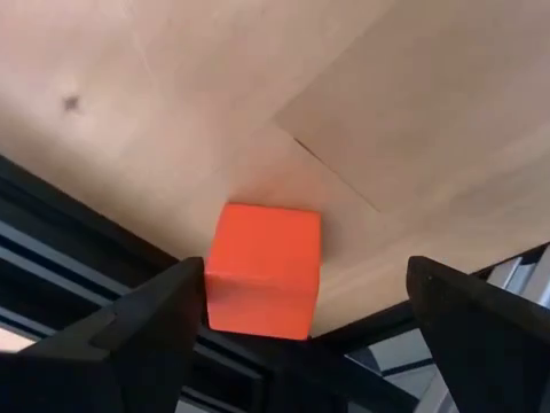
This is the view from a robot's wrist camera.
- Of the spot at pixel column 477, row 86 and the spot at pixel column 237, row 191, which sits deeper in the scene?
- The spot at pixel column 237, row 191
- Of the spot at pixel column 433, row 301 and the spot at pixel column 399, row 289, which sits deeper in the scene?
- The spot at pixel column 399, row 289
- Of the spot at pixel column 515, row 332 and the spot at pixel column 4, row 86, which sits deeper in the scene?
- The spot at pixel column 4, row 86
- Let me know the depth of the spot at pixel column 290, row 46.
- 0.087 m
